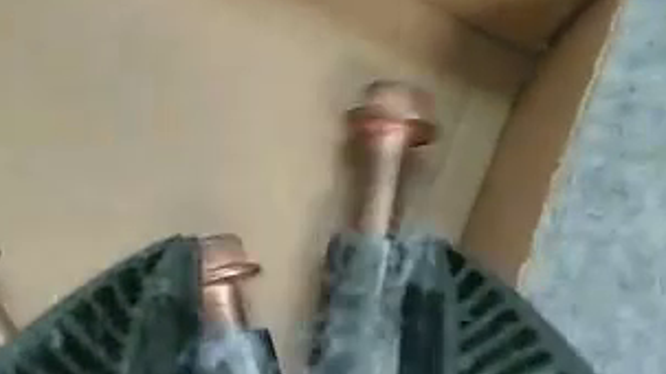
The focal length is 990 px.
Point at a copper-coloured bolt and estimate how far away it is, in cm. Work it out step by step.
Position in the image: (387, 124)
Opposite edges: (390, 81), (396, 224)
Span in the image = √((396 − 390)² + (224 − 81)²) = 143 px
Actual span ≈ 3.1 cm
Distance from the camera = focal length × actual span ÷ span in the image = 990 × 3.1 ÷ 143 = 21.5 cm
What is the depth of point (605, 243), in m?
0.224
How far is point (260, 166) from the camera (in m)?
0.220
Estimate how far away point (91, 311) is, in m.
0.108
